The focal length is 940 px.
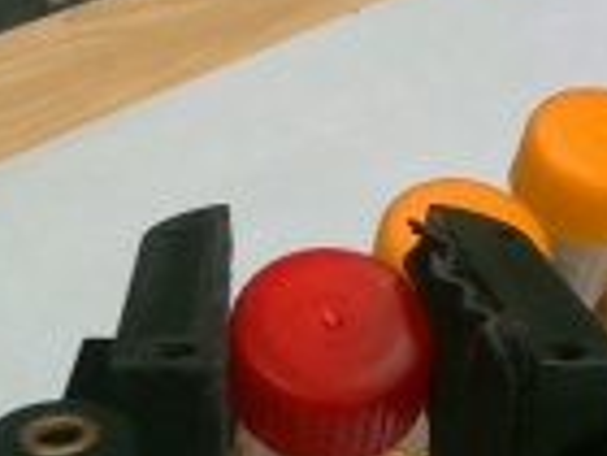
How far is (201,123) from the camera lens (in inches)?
12.90

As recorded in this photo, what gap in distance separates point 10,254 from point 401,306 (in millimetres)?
208

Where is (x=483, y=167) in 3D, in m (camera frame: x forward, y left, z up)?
(0.322, -0.059, 0.020)

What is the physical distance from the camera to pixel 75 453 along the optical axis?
0.218ft

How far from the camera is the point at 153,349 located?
0.076m

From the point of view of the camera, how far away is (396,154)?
32.4 cm

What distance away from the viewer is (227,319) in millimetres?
87

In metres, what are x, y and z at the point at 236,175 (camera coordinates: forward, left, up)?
(0.309, 0.023, 0.017)

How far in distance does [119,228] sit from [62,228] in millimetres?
17

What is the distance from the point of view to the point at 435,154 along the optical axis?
32.5 centimetres

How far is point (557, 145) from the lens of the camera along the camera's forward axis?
13.0 cm

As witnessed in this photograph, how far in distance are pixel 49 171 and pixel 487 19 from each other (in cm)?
19.0

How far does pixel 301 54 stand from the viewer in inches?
14.24

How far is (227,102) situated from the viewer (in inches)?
13.32

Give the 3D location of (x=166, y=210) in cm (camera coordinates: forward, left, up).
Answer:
(29.6, 4.4, 0.5)
